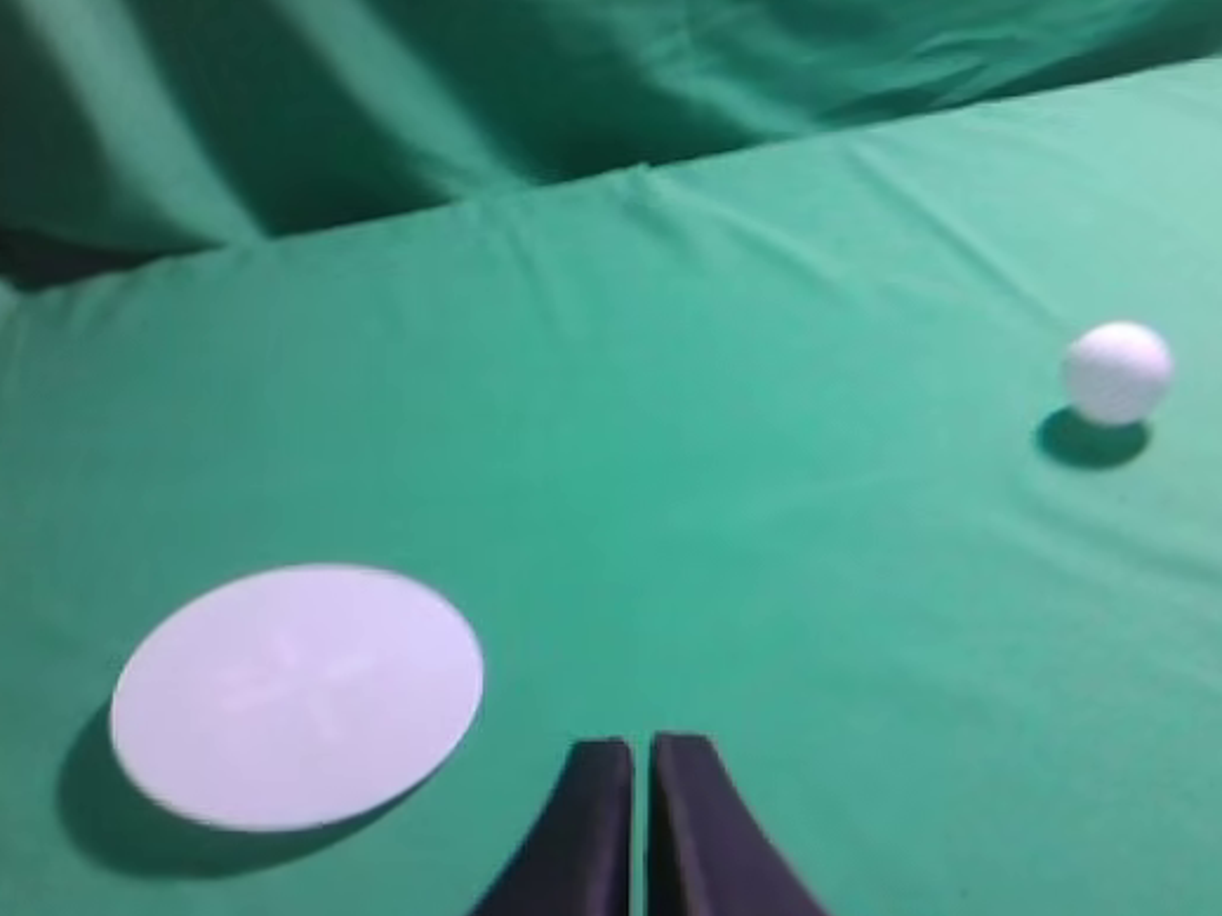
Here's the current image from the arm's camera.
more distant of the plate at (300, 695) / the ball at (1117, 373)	The ball
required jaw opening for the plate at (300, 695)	0.120 meters
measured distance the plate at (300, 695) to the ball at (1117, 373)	0.327 meters
